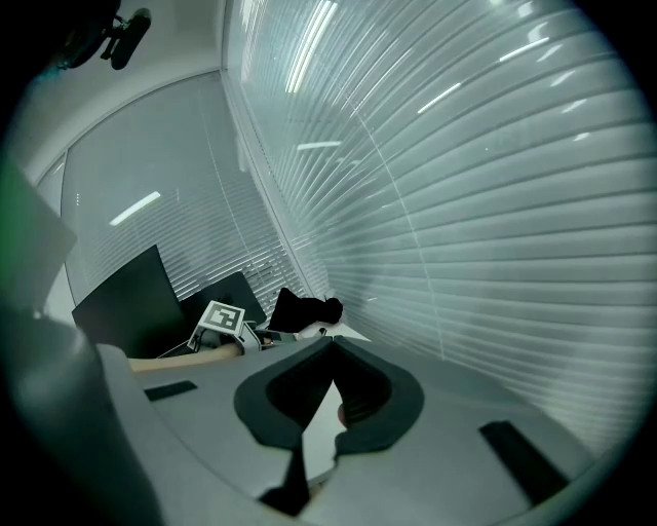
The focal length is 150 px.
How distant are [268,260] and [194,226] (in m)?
0.370

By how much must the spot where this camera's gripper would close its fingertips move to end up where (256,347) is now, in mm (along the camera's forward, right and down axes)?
(101, -108, 81)

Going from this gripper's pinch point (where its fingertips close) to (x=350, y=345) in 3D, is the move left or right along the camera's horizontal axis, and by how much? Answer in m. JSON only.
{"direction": "right", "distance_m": 0.019}

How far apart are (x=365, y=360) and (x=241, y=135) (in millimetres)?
1006

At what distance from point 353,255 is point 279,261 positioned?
1.545 ft

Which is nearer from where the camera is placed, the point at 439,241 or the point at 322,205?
the point at 439,241

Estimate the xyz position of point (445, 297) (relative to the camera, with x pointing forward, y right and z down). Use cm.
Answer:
(17.6, 15.2, 4.8)

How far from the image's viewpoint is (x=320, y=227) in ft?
1.305

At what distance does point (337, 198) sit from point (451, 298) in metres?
0.248

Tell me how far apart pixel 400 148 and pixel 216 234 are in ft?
2.385

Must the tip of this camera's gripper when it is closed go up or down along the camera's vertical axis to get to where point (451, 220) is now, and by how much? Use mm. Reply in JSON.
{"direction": "up", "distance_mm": 95}

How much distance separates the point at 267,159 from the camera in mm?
544

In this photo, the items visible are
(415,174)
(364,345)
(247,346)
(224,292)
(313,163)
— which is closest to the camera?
(364,345)

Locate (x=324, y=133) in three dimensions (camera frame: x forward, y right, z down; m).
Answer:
(0.222, -0.010, -0.220)

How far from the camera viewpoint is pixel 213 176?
577mm

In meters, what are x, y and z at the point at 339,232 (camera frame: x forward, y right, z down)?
(0.332, 0.019, -0.062)

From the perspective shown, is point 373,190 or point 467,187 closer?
point 467,187

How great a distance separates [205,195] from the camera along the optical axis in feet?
1.851

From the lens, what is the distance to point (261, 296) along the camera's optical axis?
0.653 meters

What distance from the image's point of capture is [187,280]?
521mm

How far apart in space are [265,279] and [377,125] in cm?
67.3

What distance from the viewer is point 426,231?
165 millimetres

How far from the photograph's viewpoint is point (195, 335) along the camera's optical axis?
0.612ft

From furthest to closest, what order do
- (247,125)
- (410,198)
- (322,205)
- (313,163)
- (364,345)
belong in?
(247,125) → (322,205) → (313,163) → (410,198) → (364,345)

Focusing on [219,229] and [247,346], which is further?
[219,229]

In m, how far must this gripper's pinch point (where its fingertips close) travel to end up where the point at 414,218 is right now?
0.165

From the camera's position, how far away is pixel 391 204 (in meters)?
0.191
